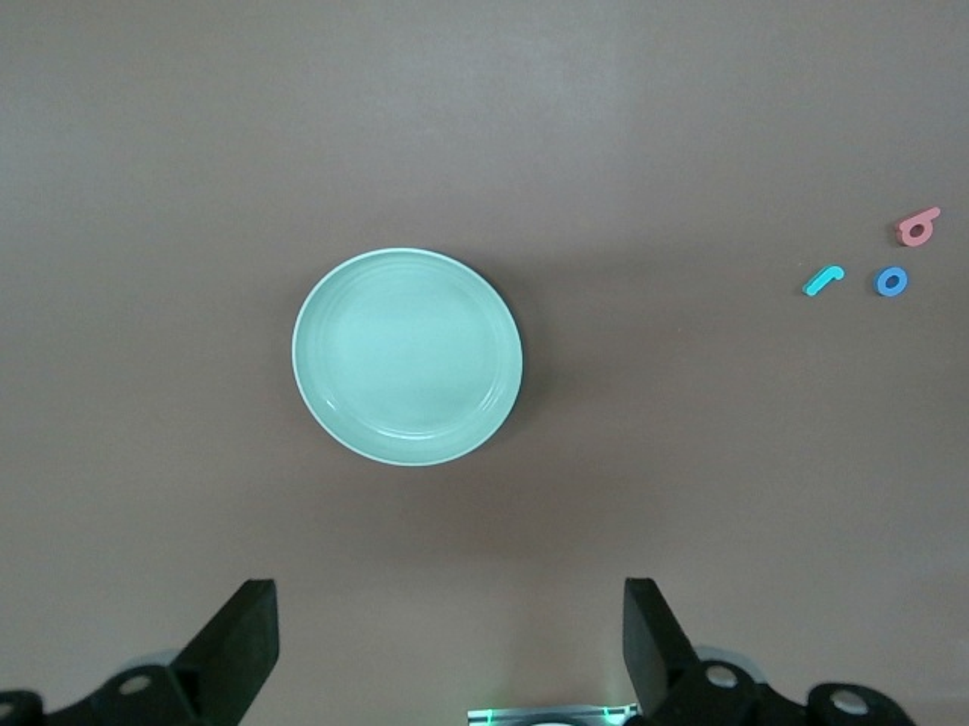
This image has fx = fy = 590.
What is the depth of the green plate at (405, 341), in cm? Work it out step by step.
Real span ≈ 19.7 cm
Edges: (292, 356), (521, 356)
Span in pixels = 521 - 292 = 229 px
Distance = focal length · real span / span in pixels = 590 · 19.7 / 229 = 50.8 cm
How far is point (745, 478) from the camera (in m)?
0.565
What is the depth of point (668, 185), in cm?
47.7
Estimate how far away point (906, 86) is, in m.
0.449
